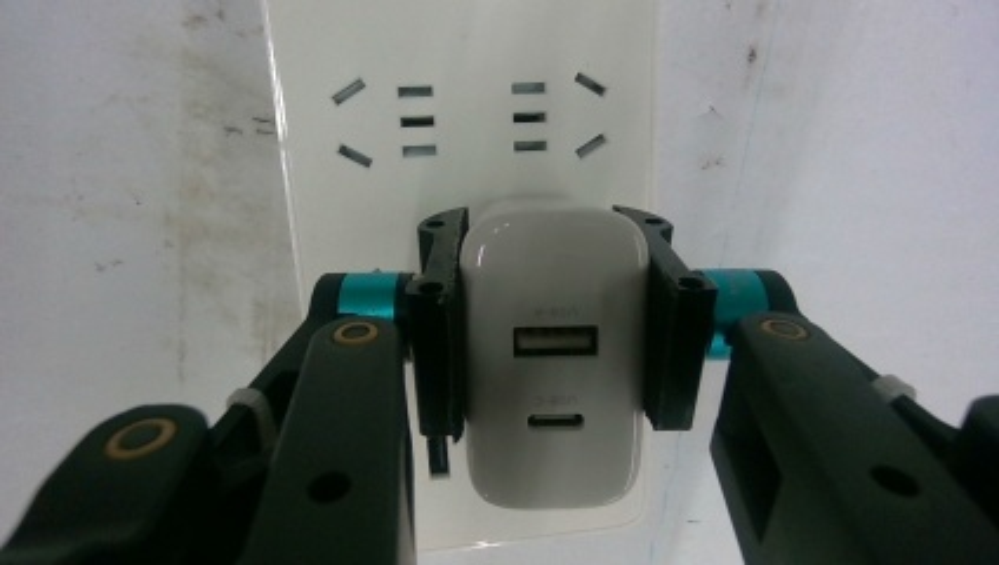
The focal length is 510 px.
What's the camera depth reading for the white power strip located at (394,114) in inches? 4.4 inches
